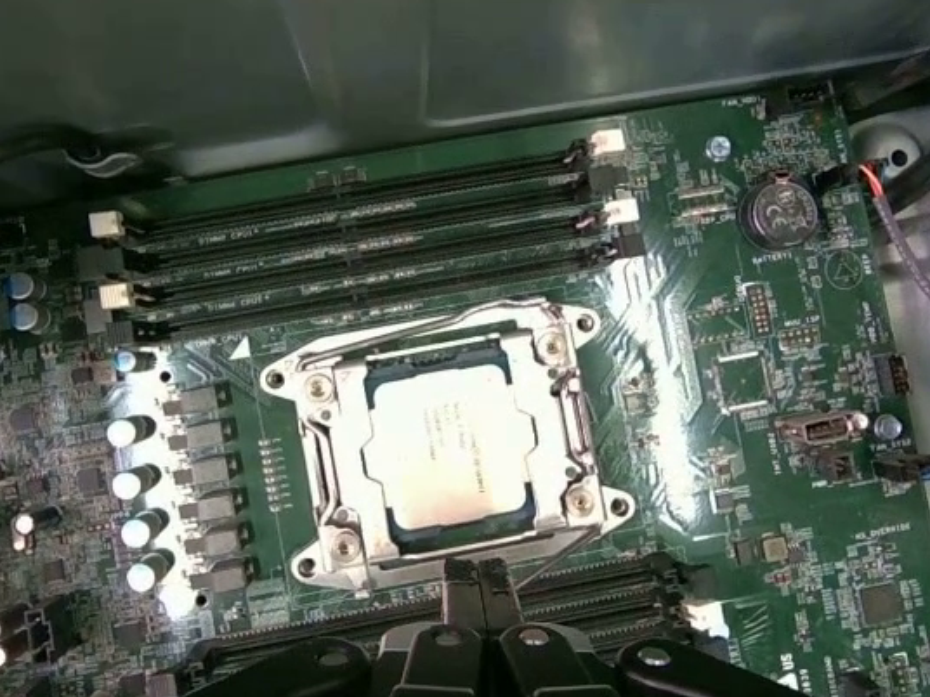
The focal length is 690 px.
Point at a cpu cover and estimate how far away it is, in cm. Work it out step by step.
Position in the image: (580, 436)
Edge pixels: (309, 478), (589, 426)
Size in pixels = sqrt((589 - 309)^2 + (478 - 426)^2) = 285 px
True size ≈ 8.3 cm
Distance = focal length * true size / size in pixels = 690 * 8.3 / 285 = 20.1 cm
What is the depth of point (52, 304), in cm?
20.3
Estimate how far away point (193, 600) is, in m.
0.20
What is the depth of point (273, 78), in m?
0.16
